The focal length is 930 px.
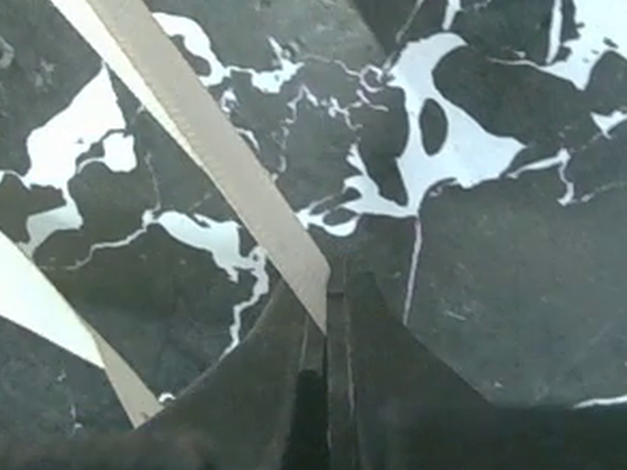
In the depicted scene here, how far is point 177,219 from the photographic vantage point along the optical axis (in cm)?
18.0

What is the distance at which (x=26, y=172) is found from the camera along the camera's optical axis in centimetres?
18.3

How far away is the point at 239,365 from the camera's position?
98mm

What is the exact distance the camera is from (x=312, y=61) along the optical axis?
156 mm

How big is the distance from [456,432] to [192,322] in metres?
0.161

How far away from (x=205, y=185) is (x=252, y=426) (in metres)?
0.098

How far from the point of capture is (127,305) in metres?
0.194

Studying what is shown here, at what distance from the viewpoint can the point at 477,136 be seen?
156 millimetres

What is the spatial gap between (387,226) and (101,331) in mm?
69

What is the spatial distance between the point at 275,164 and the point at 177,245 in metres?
0.029

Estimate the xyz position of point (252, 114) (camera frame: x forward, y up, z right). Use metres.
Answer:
(0.164, 0.021, -0.011)

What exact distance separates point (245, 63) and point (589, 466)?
13.3cm

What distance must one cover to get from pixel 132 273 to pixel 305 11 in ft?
0.223

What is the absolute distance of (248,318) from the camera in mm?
188

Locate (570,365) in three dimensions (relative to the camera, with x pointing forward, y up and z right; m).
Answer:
(0.174, -0.024, 0.048)

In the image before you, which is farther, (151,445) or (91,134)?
(91,134)

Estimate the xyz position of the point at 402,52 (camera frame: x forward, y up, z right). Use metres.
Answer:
(0.151, 0.030, 0.015)

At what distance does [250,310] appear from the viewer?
187mm

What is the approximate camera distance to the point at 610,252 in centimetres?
16.0
